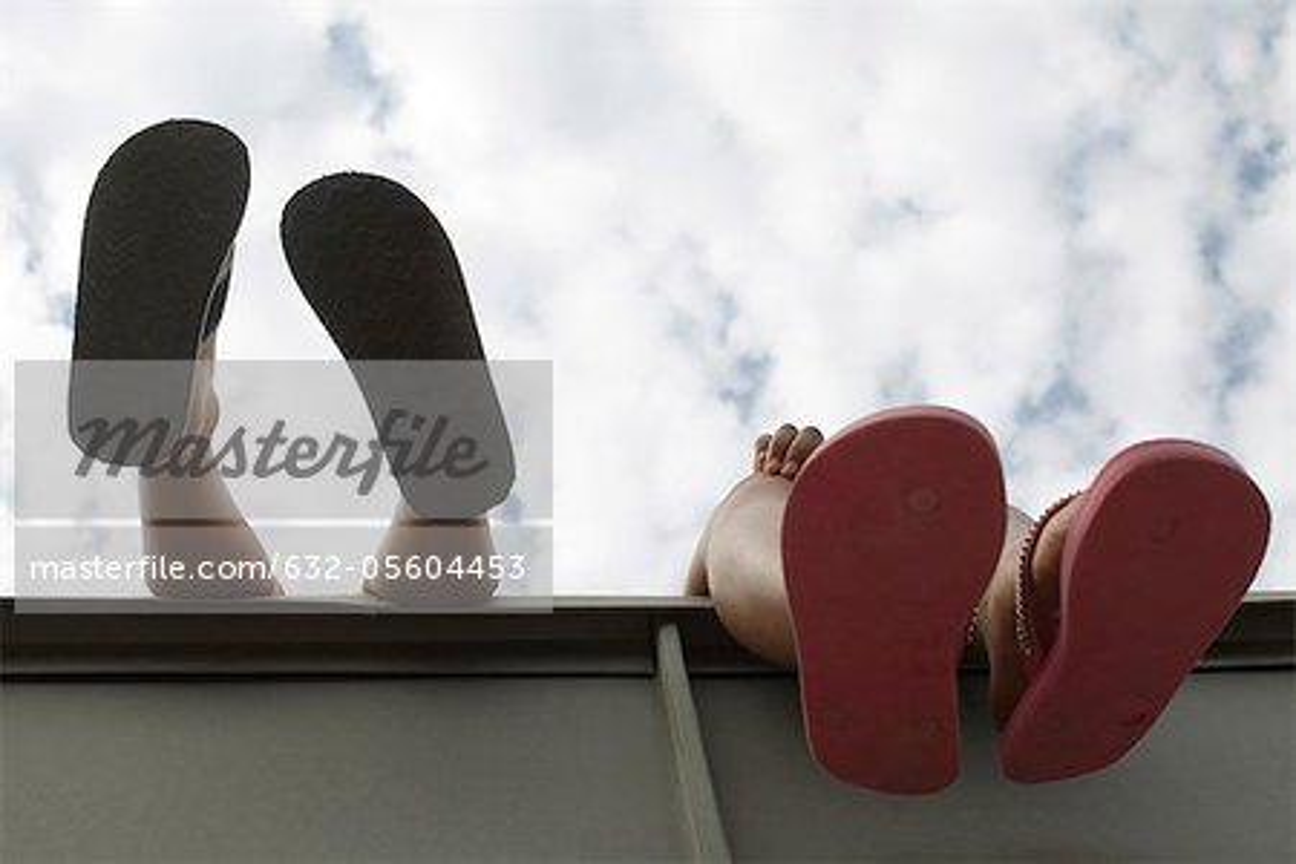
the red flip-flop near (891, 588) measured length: 0.24 m
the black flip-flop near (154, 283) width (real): 0.10 m
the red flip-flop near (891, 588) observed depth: 1.45 m
